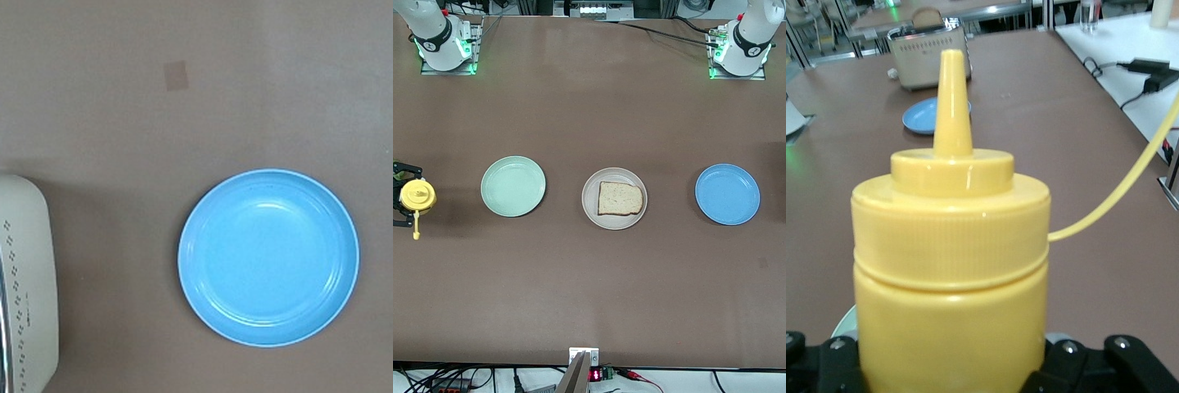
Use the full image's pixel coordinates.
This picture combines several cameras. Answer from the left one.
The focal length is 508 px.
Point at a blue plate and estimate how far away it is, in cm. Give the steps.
Position in the image: (268, 256)
Edges: (176, 257), (360, 257)
Apparent size = 360 - 176 = 184 px
True size: about 20.2 cm
Distance = focal length * true size / apparent size = 508 * 20.2 / 184 = 55.8 cm
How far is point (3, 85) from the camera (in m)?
0.559
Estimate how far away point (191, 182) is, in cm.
57.1
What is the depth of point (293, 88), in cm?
55.6
